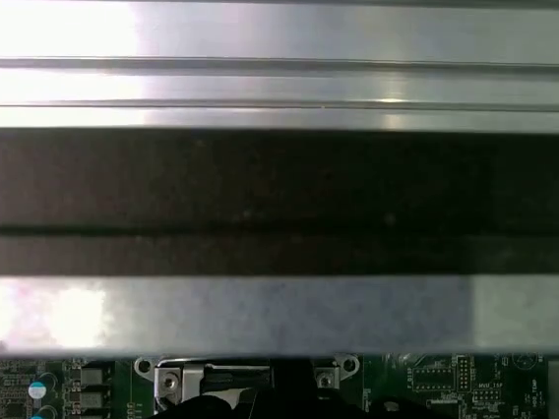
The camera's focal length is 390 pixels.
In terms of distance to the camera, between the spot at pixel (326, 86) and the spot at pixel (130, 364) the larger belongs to the spot at pixel (326, 86).
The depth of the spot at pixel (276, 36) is 21.0cm.
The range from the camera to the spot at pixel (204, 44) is 20.8cm.
